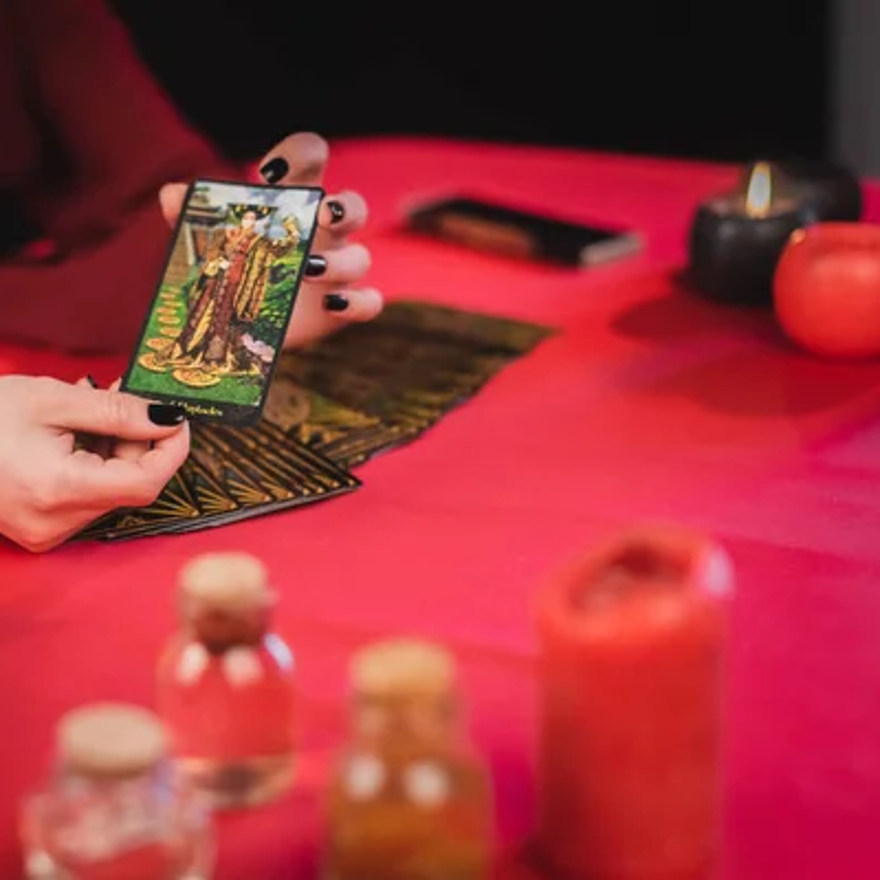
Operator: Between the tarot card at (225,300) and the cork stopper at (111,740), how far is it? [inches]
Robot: 14.9 inches
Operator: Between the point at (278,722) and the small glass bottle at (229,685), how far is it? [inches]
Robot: 1.0 inches
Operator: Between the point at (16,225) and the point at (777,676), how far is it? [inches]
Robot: 28.2 inches
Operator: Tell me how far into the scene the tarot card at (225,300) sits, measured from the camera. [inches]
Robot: 45.3 inches
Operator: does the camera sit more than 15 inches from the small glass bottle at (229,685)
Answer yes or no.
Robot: Yes
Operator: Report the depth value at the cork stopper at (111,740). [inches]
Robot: 31.9 inches
